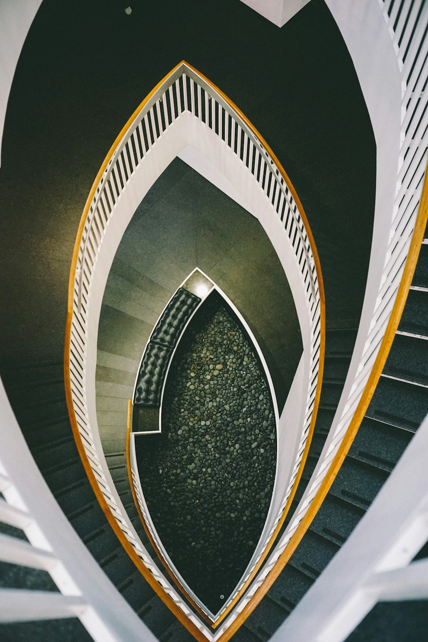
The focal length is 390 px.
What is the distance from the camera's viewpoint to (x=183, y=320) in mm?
6312

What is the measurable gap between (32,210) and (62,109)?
189 cm

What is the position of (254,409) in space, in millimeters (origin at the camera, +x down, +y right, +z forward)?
(1445, 654, 6328)

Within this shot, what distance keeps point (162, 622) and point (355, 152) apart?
21.4ft

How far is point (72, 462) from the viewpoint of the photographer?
14.1 feet

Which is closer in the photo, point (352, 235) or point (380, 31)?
point (380, 31)

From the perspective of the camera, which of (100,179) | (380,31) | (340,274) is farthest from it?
(340,274)

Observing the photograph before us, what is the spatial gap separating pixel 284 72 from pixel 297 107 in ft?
2.45

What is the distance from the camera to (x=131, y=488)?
5.71 metres

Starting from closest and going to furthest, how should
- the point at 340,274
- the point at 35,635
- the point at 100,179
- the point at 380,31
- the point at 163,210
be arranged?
the point at 35,635, the point at 380,31, the point at 100,179, the point at 340,274, the point at 163,210

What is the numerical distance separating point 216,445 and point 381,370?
3992mm

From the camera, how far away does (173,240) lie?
6.70 meters

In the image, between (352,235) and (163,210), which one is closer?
(352,235)

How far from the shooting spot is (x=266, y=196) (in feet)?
17.8

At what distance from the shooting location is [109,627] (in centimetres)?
209

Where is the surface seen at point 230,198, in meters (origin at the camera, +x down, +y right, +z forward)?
(-2.13, 0.28, 6.75)

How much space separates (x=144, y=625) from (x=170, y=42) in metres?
8.17

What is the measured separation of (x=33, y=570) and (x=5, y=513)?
0.47 metres

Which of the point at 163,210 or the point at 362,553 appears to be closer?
the point at 362,553

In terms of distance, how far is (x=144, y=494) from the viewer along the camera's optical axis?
20.1 feet

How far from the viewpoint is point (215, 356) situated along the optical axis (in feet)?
21.7

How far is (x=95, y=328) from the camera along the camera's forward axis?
18.5 ft

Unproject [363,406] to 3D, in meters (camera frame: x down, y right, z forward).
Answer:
(0.63, 1.10, 2.85)
